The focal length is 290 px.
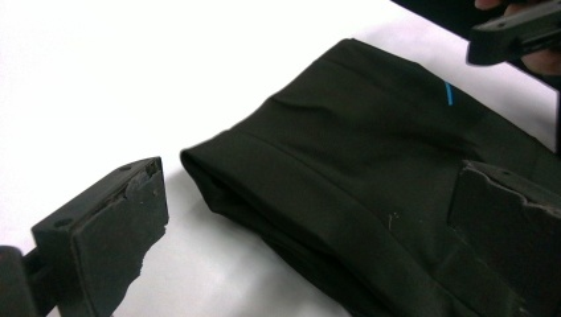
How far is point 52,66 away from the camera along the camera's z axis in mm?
193

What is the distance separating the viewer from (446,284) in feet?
0.538

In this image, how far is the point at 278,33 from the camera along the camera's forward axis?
27.3 centimetres

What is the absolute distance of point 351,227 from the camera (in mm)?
151

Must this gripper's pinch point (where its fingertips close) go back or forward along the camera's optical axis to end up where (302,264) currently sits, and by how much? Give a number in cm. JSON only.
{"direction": "forward", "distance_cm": 2.4}

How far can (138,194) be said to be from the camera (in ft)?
0.240

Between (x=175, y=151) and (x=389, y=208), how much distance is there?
5.42 inches

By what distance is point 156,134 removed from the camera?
181 mm

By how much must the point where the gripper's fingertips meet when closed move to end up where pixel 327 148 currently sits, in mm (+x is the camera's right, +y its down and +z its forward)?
(21, -14, 77)

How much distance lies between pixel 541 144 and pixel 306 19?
25.3cm

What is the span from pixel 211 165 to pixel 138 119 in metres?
0.068

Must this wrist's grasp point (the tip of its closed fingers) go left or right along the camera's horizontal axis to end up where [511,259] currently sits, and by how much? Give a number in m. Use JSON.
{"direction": "right", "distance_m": 0.046}

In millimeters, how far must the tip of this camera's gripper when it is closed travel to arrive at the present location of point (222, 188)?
60

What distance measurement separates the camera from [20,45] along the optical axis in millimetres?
196

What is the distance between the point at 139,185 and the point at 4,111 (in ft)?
0.515

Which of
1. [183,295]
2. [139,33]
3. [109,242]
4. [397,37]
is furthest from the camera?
[397,37]

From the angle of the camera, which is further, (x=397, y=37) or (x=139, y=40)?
(x=397, y=37)

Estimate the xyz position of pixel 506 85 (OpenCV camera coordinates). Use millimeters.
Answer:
(253, -83, 319)

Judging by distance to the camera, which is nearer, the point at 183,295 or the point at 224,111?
the point at 183,295

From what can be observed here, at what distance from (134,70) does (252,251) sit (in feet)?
0.515

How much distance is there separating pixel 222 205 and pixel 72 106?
0.387 ft

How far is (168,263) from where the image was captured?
0.462ft

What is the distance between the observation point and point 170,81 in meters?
0.210

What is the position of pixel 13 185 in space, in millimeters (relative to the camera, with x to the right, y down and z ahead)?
(-133, 13, 143)

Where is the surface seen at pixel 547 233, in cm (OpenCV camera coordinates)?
(5.7, 1.6, 6.2)

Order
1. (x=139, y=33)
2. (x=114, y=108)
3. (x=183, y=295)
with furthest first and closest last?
(x=139, y=33), (x=114, y=108), (x=183, y=295)

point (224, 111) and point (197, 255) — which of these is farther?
point (224, 111)
